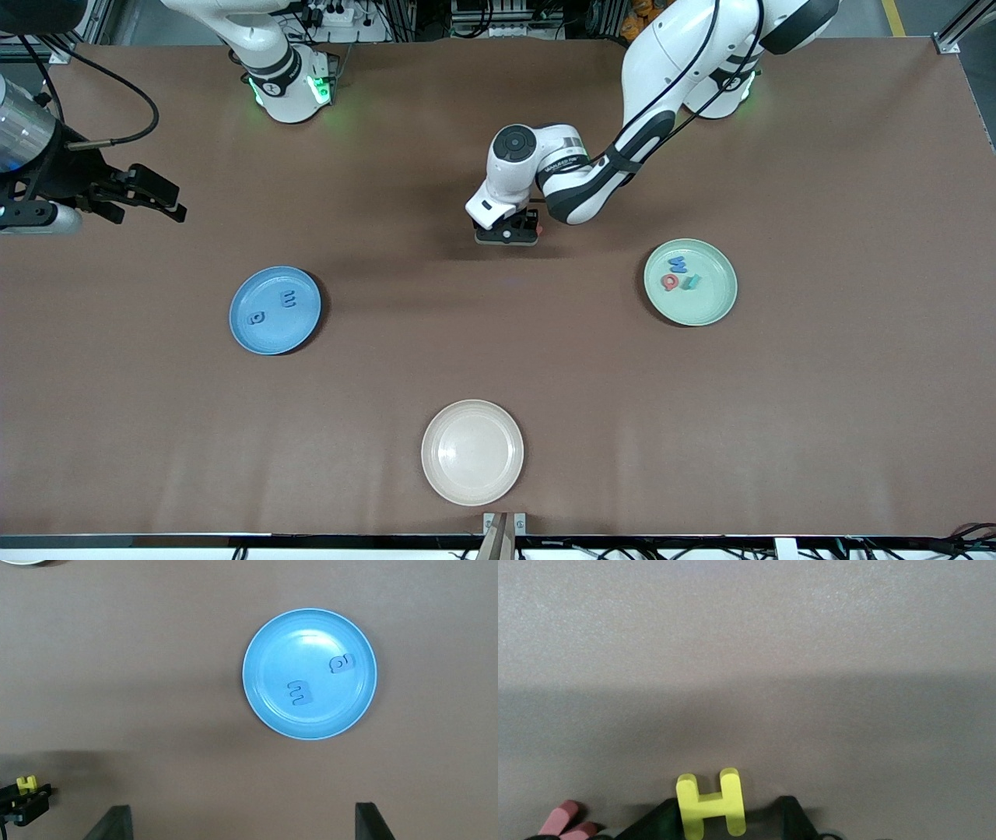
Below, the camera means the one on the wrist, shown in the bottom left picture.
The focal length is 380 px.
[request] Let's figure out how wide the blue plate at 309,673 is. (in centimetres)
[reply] 19.9 centimetres
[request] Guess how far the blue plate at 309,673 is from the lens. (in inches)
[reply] 22.8 inches
